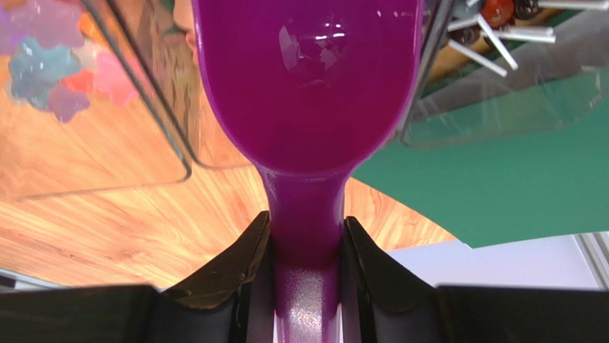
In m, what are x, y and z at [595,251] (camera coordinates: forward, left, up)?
(0.545, -0.428, -0.118)

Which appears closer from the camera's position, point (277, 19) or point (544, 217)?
point (277, 19)

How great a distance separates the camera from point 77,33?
0.137m

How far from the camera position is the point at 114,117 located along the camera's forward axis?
20.7cm

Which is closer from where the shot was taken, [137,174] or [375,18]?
[375,18]

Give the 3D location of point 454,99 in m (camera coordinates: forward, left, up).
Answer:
(0.203, -0.081, 0.039)

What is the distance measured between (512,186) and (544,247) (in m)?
0.375

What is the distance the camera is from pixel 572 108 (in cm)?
17.5

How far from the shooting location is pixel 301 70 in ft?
0.301

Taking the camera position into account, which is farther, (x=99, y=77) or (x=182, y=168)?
(x=182, y=168)

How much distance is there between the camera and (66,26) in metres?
0.134

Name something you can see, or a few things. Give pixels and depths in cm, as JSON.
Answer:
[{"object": "purple scoop", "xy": [307, 69], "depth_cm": 9.1}]

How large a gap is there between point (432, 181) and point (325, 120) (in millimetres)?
218

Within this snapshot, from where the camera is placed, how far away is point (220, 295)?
0.067 meters

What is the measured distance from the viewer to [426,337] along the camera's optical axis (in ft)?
0.133

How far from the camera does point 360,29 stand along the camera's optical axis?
0.088m

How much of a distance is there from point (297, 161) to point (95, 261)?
1.283 feet

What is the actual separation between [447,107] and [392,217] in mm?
228
